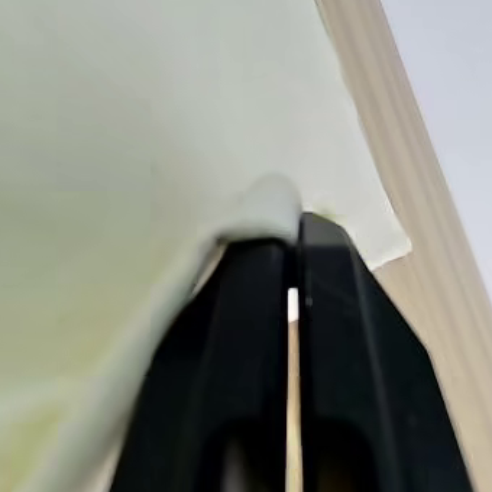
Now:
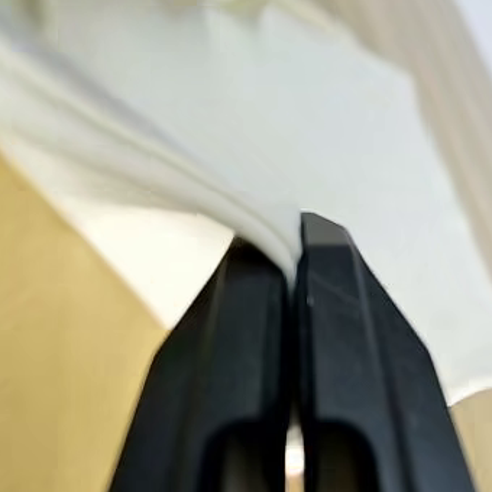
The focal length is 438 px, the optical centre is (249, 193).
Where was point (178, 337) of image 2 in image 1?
on the gripper
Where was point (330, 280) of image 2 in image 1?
on the gripper
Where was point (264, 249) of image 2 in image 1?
moved
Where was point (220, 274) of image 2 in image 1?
on the gripper
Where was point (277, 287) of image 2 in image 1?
on the gripper
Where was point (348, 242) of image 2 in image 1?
on the gripper
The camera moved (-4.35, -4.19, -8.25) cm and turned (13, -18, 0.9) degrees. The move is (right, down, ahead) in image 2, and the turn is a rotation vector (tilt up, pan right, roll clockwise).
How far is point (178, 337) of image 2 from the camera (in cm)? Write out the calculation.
In image 1: it moves with the camera, so can't triangulate
Depth ≈ 6.3 cm
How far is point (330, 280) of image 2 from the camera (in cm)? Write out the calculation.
In image 1: it moves with the camera, so can't triangulate
Depth ≈ 6.5 cm
